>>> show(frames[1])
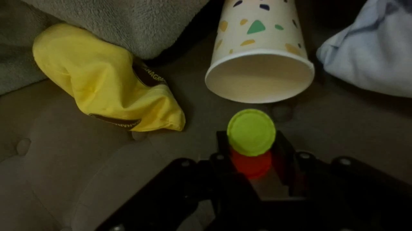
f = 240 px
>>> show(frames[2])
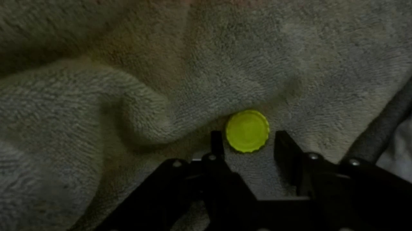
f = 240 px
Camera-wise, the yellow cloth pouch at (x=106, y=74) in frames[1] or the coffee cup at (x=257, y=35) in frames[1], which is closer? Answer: The closer one is the coffee cup.
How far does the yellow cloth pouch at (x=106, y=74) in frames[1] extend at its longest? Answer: Around 0.167 m long.
